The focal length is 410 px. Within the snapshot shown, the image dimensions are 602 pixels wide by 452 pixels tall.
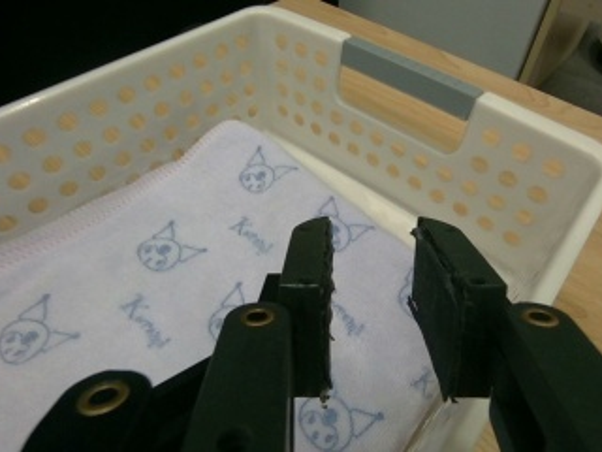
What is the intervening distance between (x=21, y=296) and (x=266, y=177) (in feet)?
0.380

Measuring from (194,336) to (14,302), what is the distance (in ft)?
0.254

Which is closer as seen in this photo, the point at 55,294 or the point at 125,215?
the point at 55,294

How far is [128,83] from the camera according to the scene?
208 millimetres

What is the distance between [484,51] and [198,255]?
51.83 inches

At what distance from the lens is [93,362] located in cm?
16.1

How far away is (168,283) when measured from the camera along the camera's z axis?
0.182m

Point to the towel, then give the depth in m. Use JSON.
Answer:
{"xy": [130, 274], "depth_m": 0.186}

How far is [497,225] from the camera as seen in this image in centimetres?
20.0

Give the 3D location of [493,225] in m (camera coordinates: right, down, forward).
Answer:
(0.099, 0.000, 0.201)

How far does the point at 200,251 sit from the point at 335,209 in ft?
0.213

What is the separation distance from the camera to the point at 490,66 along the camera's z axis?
123.2cm

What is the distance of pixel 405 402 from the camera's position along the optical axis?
0.144 metres

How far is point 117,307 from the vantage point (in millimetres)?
176

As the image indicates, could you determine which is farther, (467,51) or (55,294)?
(467,51)

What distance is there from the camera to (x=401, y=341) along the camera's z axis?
0.156 m

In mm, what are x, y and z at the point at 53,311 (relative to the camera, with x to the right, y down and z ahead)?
(-100, 35, 176)
